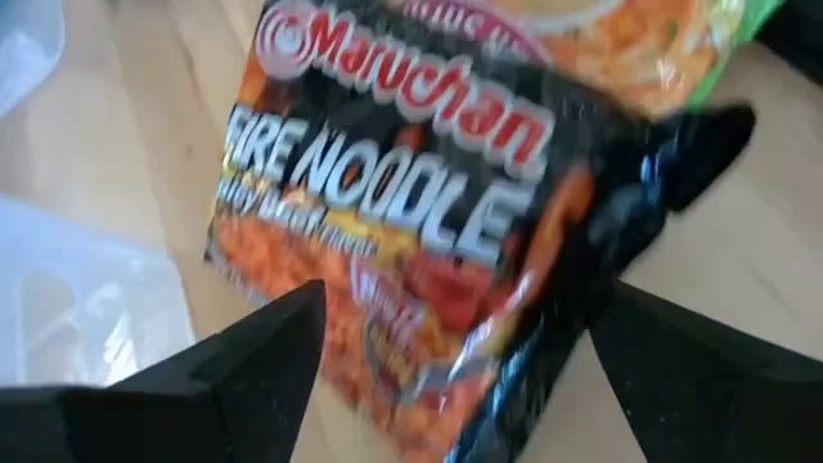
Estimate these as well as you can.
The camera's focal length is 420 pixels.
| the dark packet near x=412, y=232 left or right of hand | Left. |
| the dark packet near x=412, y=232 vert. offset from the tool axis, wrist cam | Up by 1.8 cm. |
